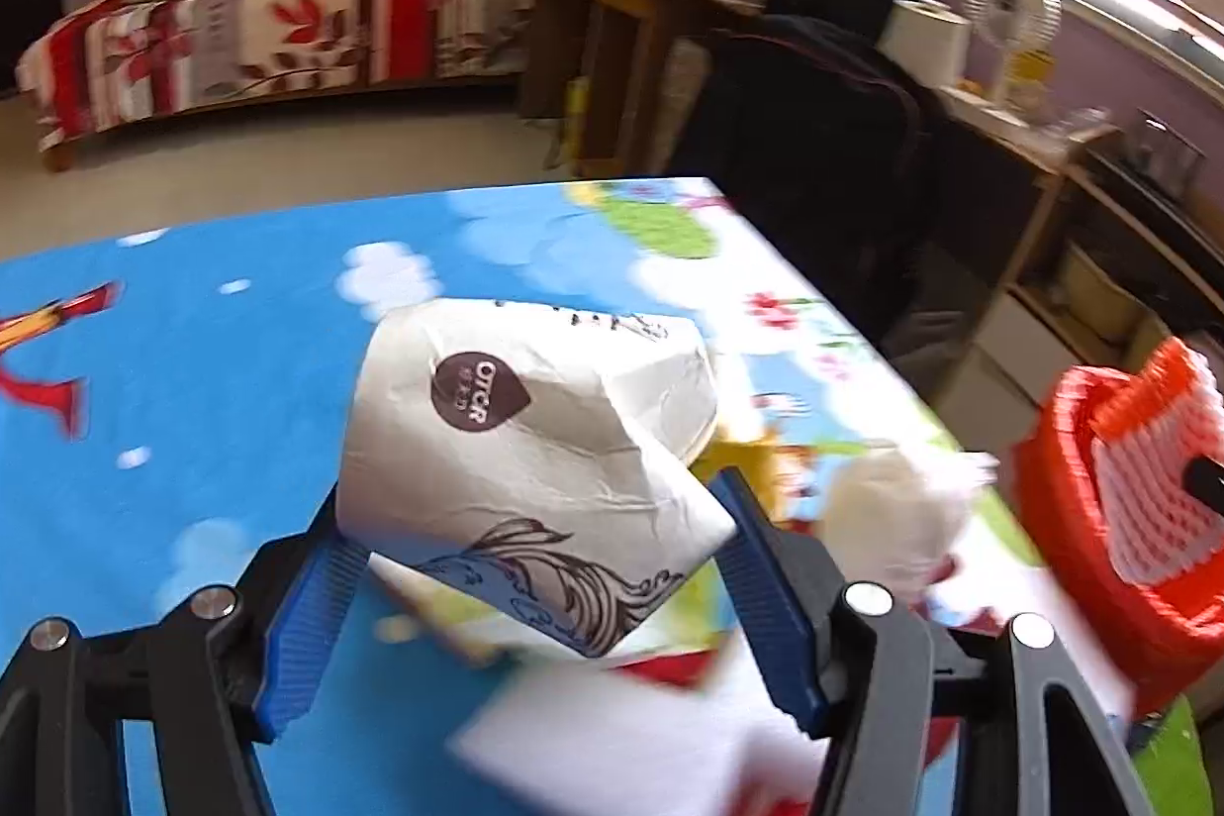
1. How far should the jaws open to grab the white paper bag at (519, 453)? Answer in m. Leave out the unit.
0.058
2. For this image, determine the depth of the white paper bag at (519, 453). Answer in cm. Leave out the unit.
9.0
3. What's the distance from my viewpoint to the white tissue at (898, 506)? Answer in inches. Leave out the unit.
8.8
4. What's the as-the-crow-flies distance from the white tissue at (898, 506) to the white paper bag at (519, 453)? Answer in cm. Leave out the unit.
21.4
